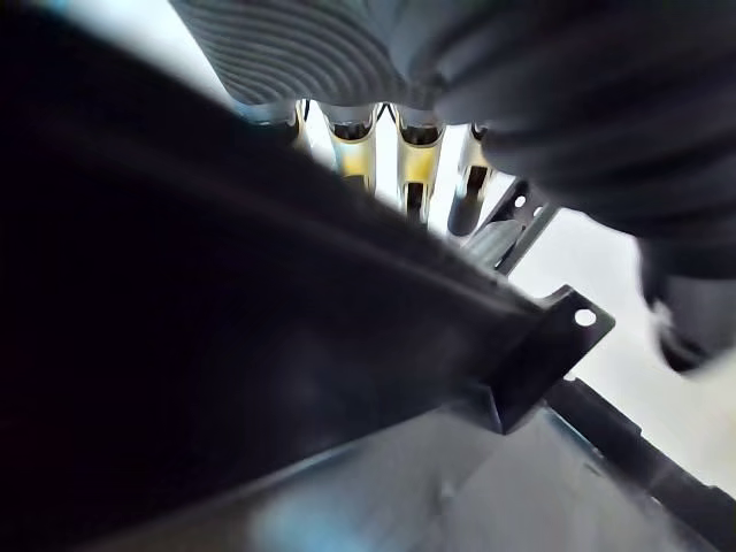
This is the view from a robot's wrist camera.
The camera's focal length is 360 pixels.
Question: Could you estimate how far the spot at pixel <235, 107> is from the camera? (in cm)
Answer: 7.7 cm

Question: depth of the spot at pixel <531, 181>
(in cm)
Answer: 7.1 cm

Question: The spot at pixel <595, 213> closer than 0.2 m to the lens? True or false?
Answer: true

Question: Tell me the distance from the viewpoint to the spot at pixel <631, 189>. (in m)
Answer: 0.061 m

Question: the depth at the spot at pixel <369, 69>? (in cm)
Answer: 6.6 cm

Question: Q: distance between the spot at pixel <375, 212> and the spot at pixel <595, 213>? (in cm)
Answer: 4.3 cm

